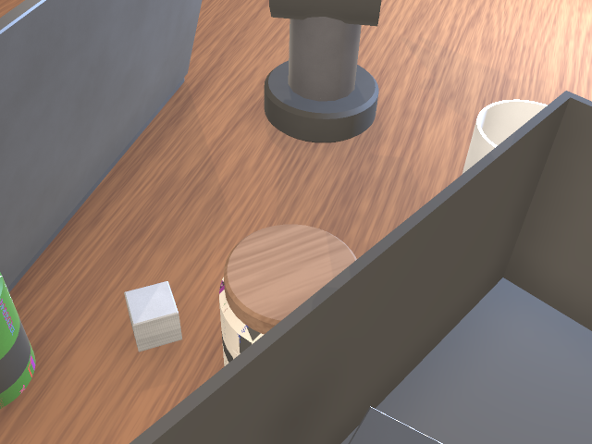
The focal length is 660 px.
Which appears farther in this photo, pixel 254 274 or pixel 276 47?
pixel 276 47

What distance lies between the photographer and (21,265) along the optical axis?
499mm

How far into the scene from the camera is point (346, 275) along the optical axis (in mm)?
294

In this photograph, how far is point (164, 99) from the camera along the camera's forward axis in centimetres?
67.5

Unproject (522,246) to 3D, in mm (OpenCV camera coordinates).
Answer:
(169, 18, 492)

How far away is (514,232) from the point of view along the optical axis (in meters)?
0.475

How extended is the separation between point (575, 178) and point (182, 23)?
1.262 feet

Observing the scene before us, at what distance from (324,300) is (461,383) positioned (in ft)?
0.686

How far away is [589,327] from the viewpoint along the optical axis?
0.485 meters

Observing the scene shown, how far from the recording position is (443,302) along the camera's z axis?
0.426 metres

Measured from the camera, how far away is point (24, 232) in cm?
47.7

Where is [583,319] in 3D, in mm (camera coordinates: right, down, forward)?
(212, 72, 486)

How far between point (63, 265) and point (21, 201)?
0.086 m

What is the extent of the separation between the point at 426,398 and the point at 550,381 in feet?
0.292

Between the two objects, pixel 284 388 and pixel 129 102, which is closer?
pixel 284 388

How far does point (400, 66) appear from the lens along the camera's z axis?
2.489 ft

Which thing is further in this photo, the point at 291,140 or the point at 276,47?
the point at 276,47

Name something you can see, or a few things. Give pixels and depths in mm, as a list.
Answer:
- cube [154,315]: 447 mm
